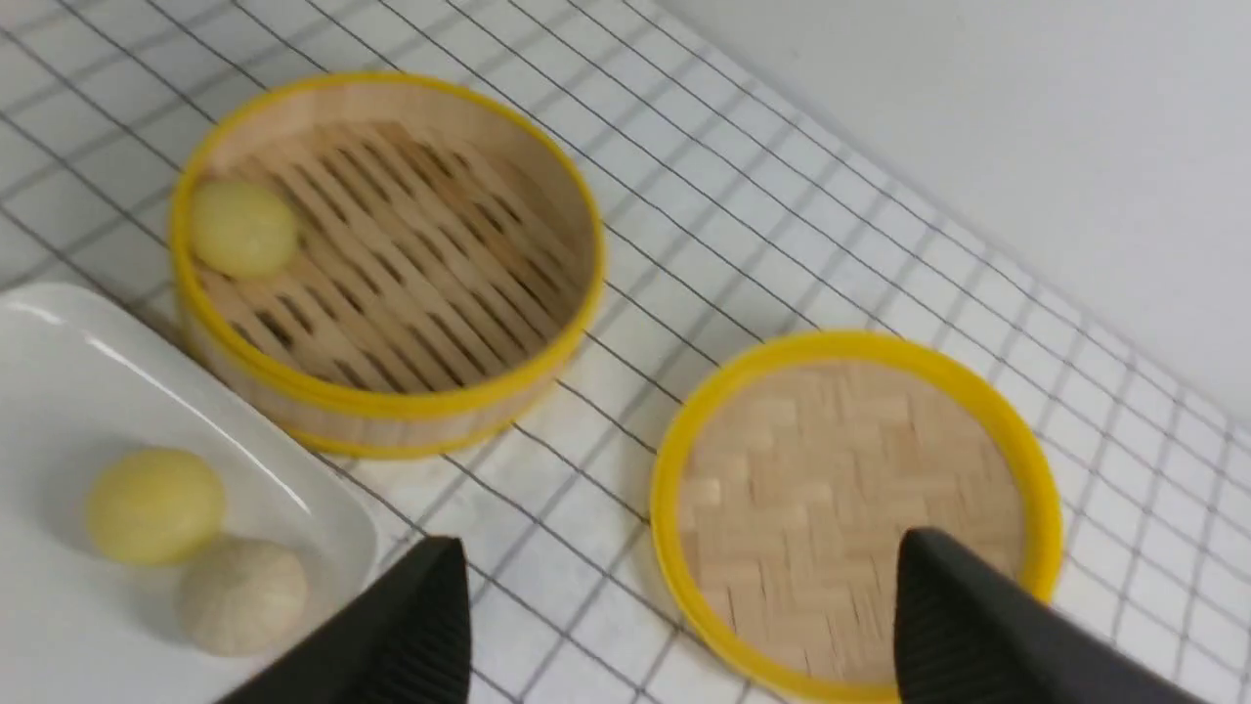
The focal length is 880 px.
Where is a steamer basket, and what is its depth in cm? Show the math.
Pixel: (393, 348)
Edge pixels: (214, 130), (550, 384)
Size in pixels = √((550 − 214)² + (384 − 130)²) = 421 px
Real size ≈ 22.0 cm
Distance = focal length × real size ÷ size in pixels = 880 × 22.0 ÷ 421 = 46.0 cm
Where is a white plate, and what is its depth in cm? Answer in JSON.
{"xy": [106, 394], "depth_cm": 43.7}
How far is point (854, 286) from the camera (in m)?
0.64
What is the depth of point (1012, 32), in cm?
59.9
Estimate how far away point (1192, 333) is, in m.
0.66
